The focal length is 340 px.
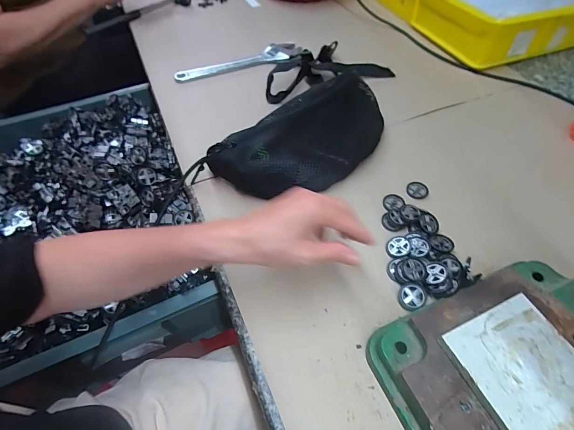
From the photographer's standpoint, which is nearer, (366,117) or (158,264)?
(158,264)

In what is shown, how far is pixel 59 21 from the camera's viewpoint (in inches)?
27.68

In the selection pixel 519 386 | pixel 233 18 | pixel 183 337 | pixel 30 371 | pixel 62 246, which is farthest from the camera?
pixel 233 18

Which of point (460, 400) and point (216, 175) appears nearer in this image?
point (460, 400)

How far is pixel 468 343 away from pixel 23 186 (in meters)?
0.652

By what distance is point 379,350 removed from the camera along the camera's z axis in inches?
11.89

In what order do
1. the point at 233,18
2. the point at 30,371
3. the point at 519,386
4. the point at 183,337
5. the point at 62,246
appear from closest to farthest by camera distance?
1. the point at 519,386
2. the point at 62,246
3. the point at 30,371
4. the point at 183,337
5. the point at 233,18

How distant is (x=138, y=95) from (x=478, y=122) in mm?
646

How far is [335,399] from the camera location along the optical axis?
0.981 feet

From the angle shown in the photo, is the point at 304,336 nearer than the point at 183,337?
Yes

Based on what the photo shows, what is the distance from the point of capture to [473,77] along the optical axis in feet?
1.963

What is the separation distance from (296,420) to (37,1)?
913 mm

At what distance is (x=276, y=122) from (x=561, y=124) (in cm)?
47.7

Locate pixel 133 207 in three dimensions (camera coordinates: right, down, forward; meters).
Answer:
(-0.199, -0.009, 0.436)

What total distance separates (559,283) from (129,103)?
0.735m

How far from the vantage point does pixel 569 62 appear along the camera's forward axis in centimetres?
64.4

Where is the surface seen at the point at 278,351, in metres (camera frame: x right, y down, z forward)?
(-0.008, 0.132, 0.325)

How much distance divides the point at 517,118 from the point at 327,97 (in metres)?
0.346

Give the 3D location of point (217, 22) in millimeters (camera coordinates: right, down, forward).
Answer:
(-165, -460, 802)

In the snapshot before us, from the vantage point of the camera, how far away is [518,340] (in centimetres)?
27.9

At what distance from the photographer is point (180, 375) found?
432 mm

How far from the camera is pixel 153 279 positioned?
31.7cm

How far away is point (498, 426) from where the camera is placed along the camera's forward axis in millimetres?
248
